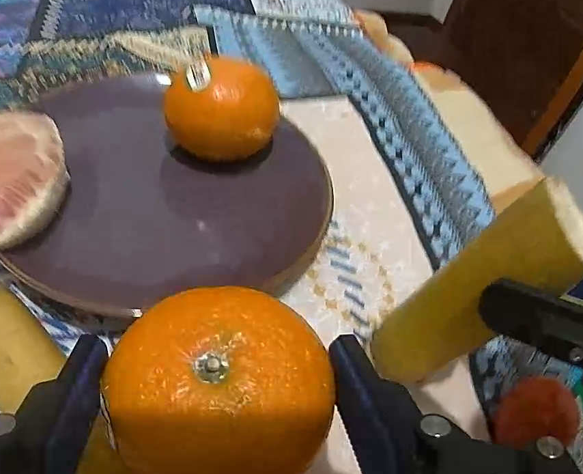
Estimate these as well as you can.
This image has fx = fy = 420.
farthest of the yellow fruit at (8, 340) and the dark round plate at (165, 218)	The dark round plate.
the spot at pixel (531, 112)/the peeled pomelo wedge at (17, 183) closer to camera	The peeled pomelo wedge at (17, 183).
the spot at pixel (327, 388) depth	10.2 cm.
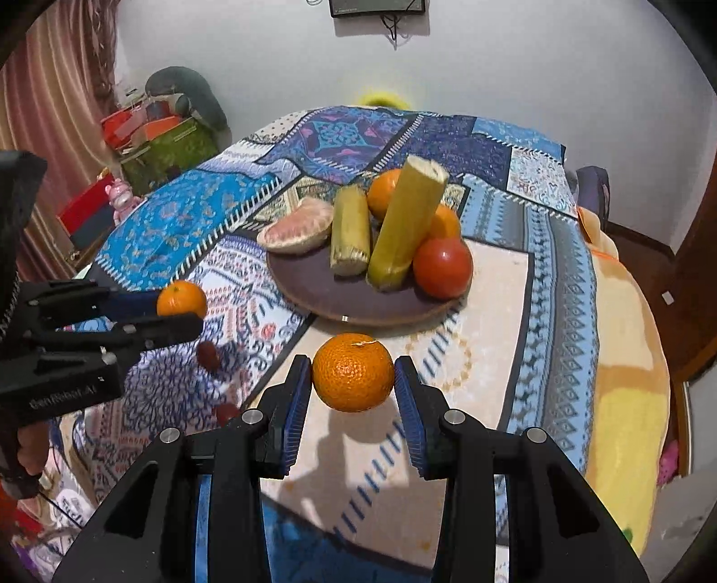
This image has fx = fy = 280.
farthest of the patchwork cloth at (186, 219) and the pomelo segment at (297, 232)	The patchwork cloth.
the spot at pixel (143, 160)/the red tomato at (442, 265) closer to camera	The red tomato at (442, 265).
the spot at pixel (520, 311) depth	21.8 cm.
